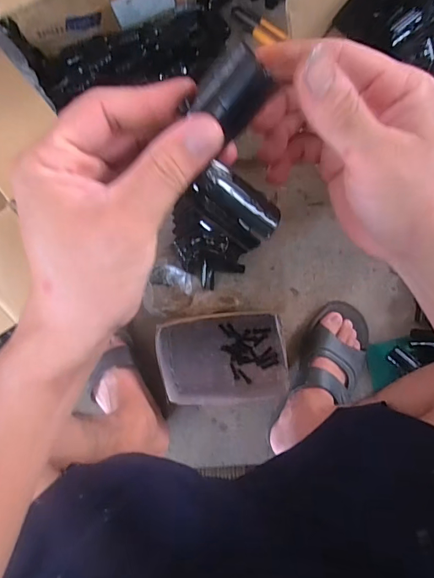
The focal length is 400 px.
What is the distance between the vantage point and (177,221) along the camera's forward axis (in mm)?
647

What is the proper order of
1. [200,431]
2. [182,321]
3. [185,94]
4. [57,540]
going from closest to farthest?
[185,94] → [57,540] → [182,321] → [200,431]

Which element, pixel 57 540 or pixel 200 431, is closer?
pixel 57 540

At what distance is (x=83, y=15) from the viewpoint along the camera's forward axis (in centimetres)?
63.1

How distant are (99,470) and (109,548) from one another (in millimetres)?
65

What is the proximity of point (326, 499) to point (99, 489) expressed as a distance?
0.745ft

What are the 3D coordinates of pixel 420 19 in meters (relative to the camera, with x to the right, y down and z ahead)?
(0.316, -0.419, 0.615)

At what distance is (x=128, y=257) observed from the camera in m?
0.19

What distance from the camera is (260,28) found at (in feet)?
2.39

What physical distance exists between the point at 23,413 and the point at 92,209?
0.12 meters

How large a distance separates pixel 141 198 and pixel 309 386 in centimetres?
51.2

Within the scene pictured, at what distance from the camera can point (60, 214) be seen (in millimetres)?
185

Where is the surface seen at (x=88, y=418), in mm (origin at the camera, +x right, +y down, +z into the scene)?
(-157, 159, 486)

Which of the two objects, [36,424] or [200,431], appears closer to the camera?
[36,424]

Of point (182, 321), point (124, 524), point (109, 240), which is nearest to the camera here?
point (109, 240)

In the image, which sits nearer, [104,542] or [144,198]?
[144,198]

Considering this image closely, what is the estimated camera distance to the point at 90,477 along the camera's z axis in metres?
0.36

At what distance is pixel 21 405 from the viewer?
0.21 metres

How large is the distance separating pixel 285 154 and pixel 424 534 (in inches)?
13.76

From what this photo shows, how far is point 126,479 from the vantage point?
0.39m

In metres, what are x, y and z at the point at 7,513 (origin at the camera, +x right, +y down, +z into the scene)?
(-0.122, 0.131, 0.231)

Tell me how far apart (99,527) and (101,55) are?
0.68m

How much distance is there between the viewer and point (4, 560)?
0.25 meters
